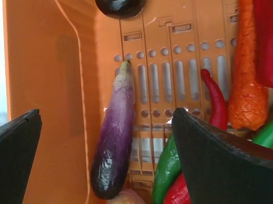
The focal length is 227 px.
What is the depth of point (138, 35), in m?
0.30
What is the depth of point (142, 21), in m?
0.29
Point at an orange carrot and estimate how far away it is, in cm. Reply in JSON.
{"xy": [247, 79], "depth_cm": 21.6}
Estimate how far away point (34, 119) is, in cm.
13.5
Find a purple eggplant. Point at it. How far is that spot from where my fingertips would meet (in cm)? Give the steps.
Where the fingertips would meet: at (102, 110), depth ~ 14.9 cm
Purple eggplant: at (115, 126), depth ~ 26.4 cm
Ahead = object depth - fingertip depth = 26.4 - 14.9 = 11.5 cm
Right of the fingertips ~ 1.4 cm
Down from the fingertips ~ 3.2 cm
Total distance = sqrt(ahead**2 + right**2 + down**2) = sqrt(11.5**2 + 1.4**2 + 3.2**2) = 12.0 cm
